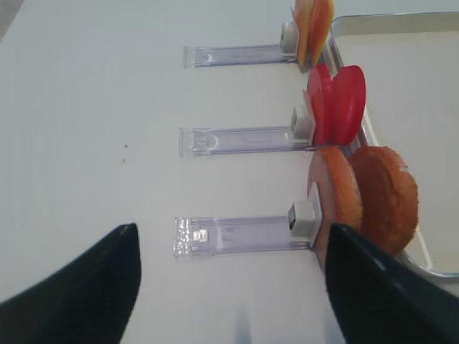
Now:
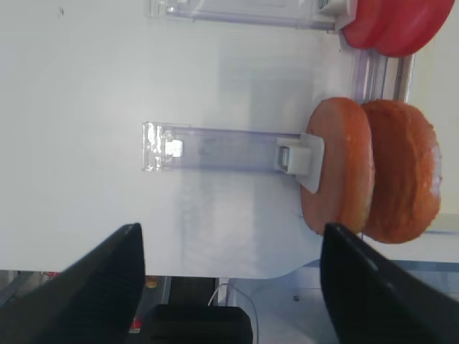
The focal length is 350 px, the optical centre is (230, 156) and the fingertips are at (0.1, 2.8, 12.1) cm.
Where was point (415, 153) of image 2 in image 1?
[388, 168]
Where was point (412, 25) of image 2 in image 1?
[348, 118]
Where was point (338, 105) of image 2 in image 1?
[322, 153]
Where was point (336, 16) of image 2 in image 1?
[308, 137]
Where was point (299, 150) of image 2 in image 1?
[302, 203]
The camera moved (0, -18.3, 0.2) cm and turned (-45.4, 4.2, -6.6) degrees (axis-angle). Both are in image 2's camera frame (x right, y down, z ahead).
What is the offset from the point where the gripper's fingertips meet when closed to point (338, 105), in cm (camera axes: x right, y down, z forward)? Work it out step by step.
In image 1: (322, 153)
Lens distortion: small
Corrected for the turn = (322, 153) rotated by (45.4, -4.2, 6.6) degrees = (346, -183)
Shift in y = -183 − 105 = -288 px
Pixels from centre = -183 − 156 = -339 px
Depth = (focal length × move down − pixels from centre × move ahead) / shift = (350 × (-18.3) − (-339) × 0.2) / (-288) = (-6405 − (-67.8)) / (-288) = -6337.2 / (-288) = 22.0 cm
Right of the camera = (x − centre x) × depth / focal length = (338 − 230) × 22.0 / 350 = 6.8 cm
Down from the camera = (y − centre y) × depth / focal length = (105 − 156) × 22.0 / 350 = -3.2 cm
Offset = (right, down, depth) − fingertips = (6.8, -3.2, 22.0) − (0.1, 2.8, 12.1) = (6.7, -6.0, 9.9) cm
Between the fingers? no
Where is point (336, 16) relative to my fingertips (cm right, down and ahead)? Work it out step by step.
In image 1: (308, 137)
Lens distortion: small
Corrected for the turn = (308, 137) rotated by (45.4, -4.2, 6.6) degrees = (335, -219)
Shift in y = -219 − 16 = -235 px
Pixels from centre = -219 − 156 = -375 px
Depth = (focal length × move down − pixels from centre × move ahead) / shift = (350 × (-18.3) − (-375) × 0.2) / (-235) = (-6405 − (-75)) / (-235) = -6330 / (-235) = 26.9 cm
Right of the camera ≈ 8.1 cm
Down from the camera ≈ -10.6 cm
Offset = (right, down, depth) − fingertips = (8.1, -10.6, 26.9) − (0.1, 2.8, 12.1) = (8.0, -13.4, 14.8) cm
Between the fingers? no
